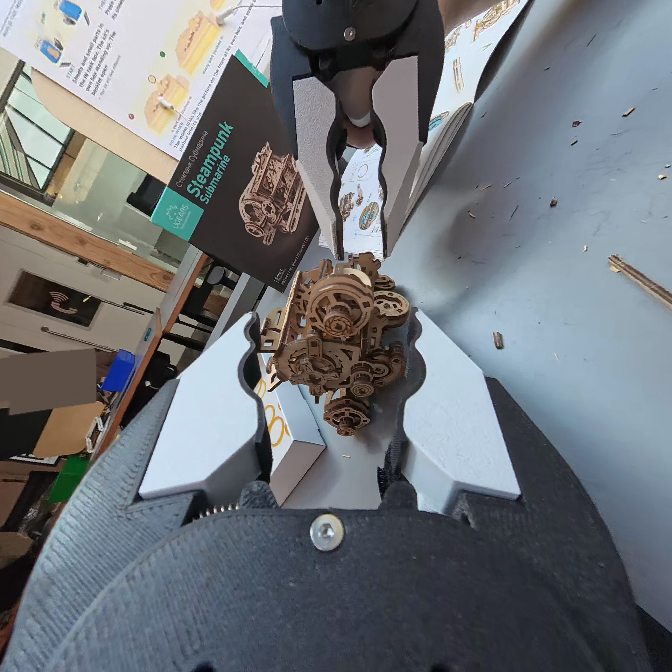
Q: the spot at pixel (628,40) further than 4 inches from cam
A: Yes
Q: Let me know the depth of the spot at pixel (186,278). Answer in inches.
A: 63.2
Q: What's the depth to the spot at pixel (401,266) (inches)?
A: 9.4
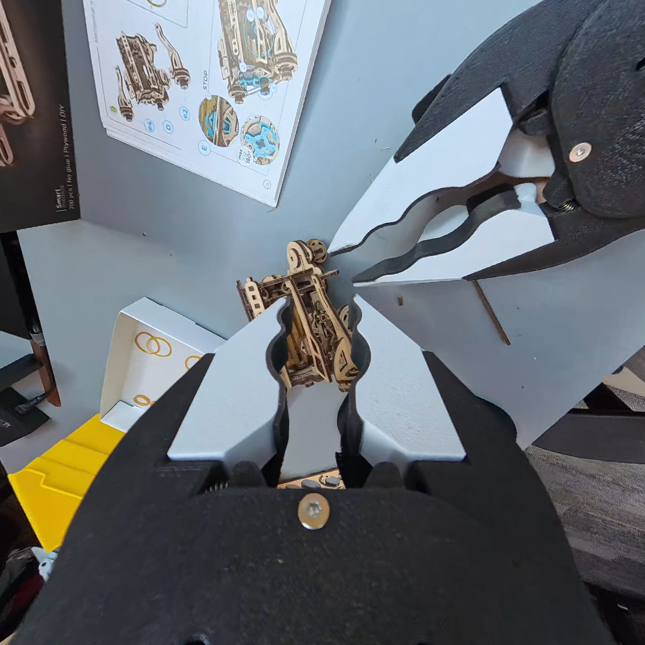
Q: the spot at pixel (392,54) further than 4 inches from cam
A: Yes
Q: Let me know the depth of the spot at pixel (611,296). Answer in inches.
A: 8.7
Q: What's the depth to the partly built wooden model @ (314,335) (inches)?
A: 7.2
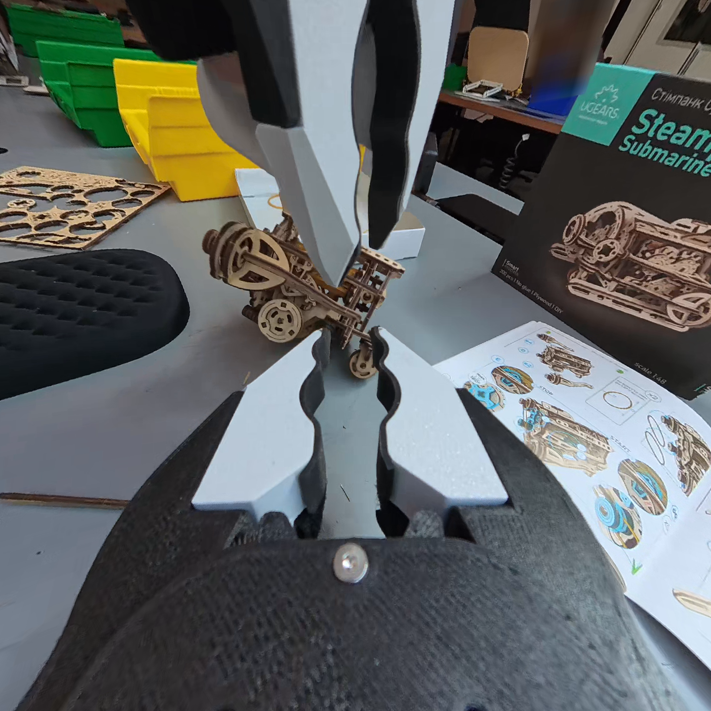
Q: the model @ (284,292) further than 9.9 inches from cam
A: No
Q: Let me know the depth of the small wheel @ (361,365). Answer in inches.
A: 8.0
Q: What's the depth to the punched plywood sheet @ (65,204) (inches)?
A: 12.9
